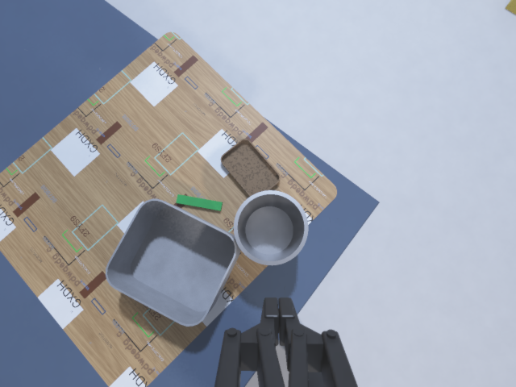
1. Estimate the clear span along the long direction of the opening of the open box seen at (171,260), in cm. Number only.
13.1
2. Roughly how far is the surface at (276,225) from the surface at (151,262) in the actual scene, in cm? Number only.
18.5
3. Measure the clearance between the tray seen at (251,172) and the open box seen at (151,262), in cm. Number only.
5.8
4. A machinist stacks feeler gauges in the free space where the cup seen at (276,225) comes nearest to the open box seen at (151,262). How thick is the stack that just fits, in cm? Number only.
0.3
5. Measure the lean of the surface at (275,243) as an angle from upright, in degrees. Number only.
90
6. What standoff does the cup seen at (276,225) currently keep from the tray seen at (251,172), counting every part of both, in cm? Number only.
0.7
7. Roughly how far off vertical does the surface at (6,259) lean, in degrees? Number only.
88
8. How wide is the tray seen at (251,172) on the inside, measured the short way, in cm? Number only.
5.0
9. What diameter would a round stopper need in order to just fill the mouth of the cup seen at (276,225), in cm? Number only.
7.7
